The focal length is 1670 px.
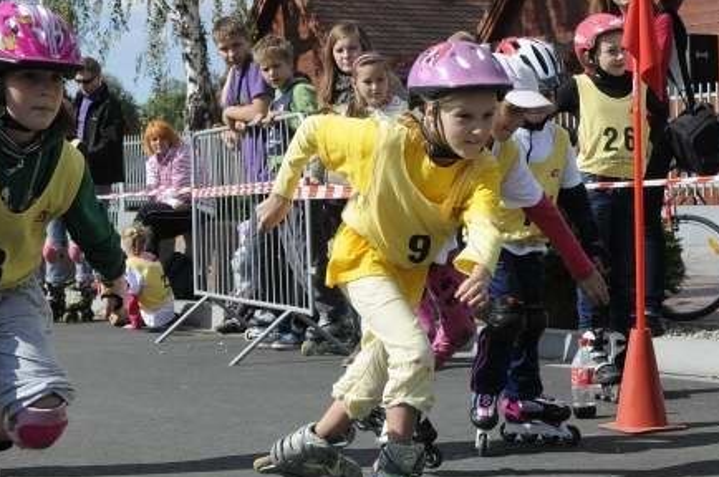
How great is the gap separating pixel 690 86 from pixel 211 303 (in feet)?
15.6

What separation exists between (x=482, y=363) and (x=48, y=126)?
2561 millimetres

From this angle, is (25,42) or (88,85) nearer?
(25,42)

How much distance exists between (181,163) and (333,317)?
2765mm

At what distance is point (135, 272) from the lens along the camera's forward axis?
13.0 meters

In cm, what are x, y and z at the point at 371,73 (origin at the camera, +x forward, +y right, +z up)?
(854, 6, 84)

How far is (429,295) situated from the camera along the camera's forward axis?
284 inches

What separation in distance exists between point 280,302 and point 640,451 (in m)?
4.68

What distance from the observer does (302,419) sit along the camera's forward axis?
792 centimetres

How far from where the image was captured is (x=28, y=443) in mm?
4865

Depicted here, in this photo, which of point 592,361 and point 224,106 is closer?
point 592,361

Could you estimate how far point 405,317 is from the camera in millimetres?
5386

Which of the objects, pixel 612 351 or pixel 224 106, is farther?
pixel 224 106

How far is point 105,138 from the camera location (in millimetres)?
13305

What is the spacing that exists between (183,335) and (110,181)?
1651 millimetres

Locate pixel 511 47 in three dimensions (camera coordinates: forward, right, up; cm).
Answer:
(741, 67, 85)

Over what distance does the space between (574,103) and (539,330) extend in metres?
2.25

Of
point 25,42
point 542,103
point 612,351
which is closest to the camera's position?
point 25,42

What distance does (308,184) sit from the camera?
10.5m

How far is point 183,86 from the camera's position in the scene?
3285cm

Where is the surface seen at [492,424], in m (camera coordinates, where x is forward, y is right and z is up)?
(6.90, 0.55, -0.77)

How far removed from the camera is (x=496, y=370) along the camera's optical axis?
6.94 meters

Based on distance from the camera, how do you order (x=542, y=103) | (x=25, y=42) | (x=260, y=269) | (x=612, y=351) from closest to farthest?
(x=25, y=42) → (x=542, y=103) → (x=612, y=351) → (x=260, y=269)
